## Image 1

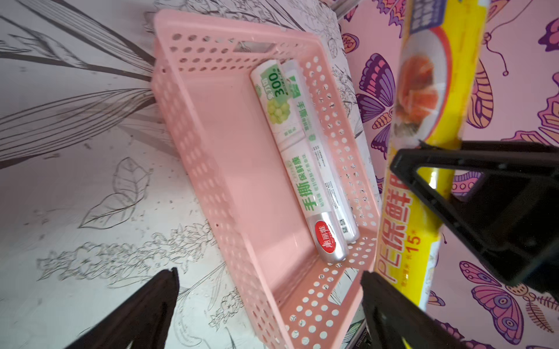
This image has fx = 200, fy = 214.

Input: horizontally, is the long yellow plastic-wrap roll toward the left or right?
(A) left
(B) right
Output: B
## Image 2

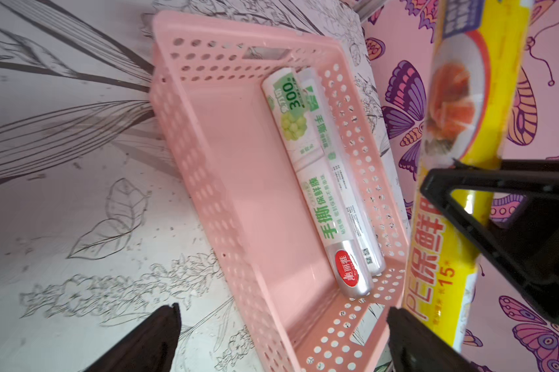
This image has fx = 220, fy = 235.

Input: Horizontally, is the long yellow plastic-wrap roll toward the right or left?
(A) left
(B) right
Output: B
